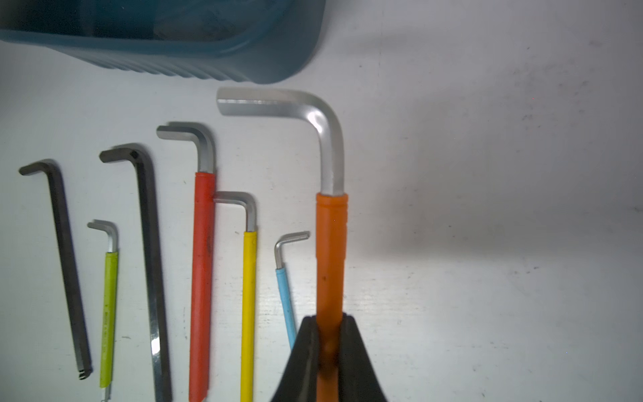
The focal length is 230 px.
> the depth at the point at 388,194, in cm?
It's roughly 16.2 centimeters from the lens.
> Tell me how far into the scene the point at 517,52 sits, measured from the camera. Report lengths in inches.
The point at 517,52 sits about 5.7 inches away.
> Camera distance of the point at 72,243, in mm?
It's about 221 millimeters away.
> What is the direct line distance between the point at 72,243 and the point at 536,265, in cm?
I get 39.3 centimeters.
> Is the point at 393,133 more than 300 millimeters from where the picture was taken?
no
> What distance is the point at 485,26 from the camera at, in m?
Estimated at 0.147 meters.
